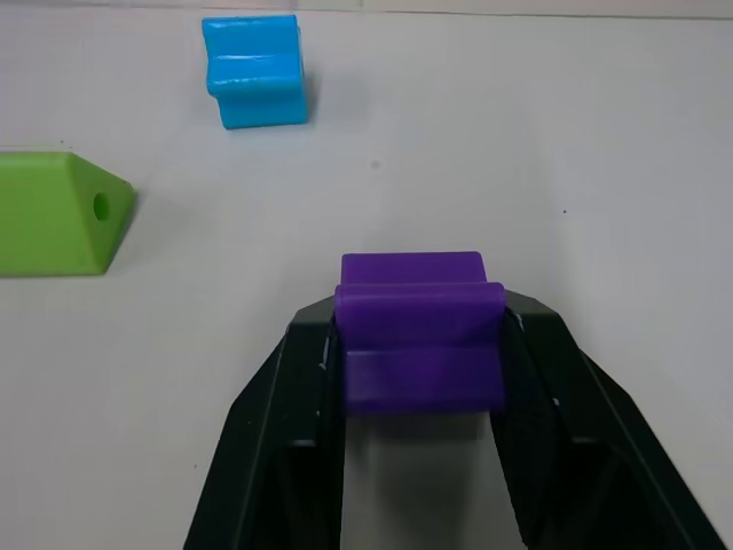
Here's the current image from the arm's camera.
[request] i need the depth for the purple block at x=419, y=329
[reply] around 3.1 inches
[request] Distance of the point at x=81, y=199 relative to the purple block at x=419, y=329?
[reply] around 3.6 inches
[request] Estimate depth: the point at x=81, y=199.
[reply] around 4.4 inches
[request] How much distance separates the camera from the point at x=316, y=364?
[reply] around 2.7 inches
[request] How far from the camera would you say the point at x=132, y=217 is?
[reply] around 5.1 inches
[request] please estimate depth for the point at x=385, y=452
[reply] around 3.5 inches
